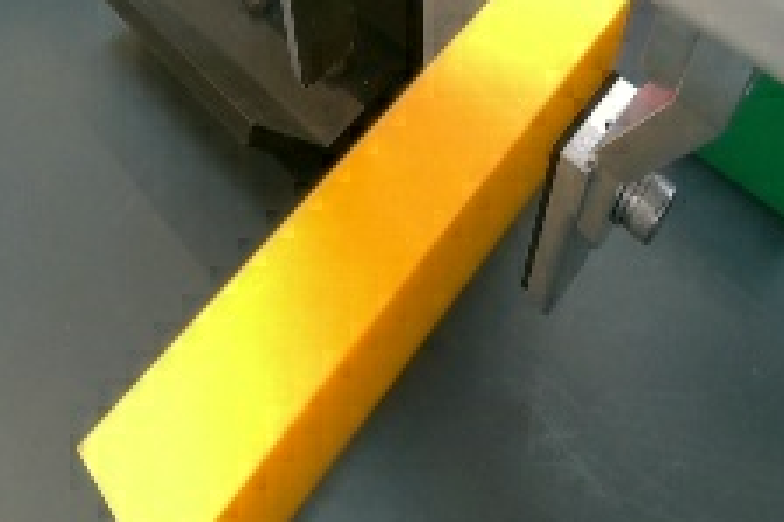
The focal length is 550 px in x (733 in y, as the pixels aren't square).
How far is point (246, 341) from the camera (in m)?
0.144
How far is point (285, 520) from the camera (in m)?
0.157
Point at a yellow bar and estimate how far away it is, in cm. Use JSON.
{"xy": [222, 443], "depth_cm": 13.3}
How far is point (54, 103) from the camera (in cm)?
24.2
